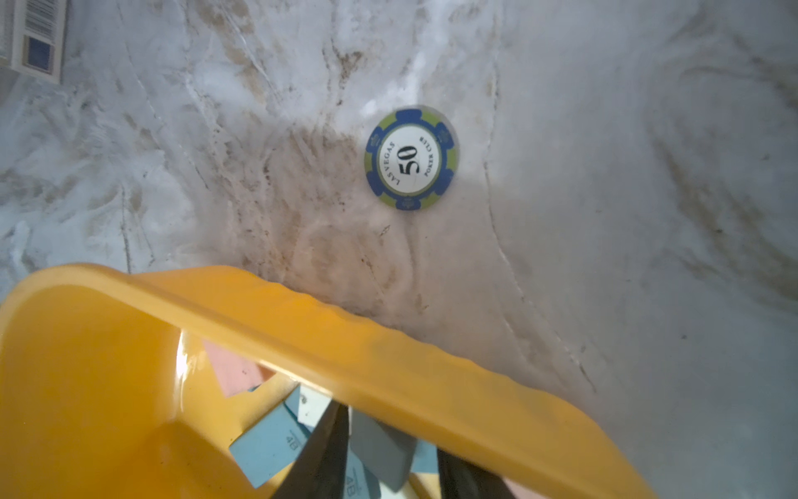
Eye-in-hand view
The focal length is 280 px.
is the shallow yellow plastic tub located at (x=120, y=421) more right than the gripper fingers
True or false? false
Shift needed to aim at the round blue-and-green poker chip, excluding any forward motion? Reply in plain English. 0.7 centimetres to the right and 7.0 centimetres up to line up with the round blue-and-green poker chip.
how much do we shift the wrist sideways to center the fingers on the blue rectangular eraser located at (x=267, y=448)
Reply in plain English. I'd say 6.3 centimetres to the left.
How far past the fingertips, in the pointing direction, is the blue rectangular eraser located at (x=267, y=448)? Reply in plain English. Around 2.0 centimetres to go.
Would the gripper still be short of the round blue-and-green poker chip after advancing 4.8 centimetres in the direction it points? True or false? true
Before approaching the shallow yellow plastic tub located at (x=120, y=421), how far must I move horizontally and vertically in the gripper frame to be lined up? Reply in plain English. The in-plane displacement from the gripper axis to the shallow yellow plastic tub located at (x=120, y=421) amounts to 13.7 centimetres to the left and 4.7 centimetres down.
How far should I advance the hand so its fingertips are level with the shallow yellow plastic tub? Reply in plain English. About 2.5 centimetres along the axis.
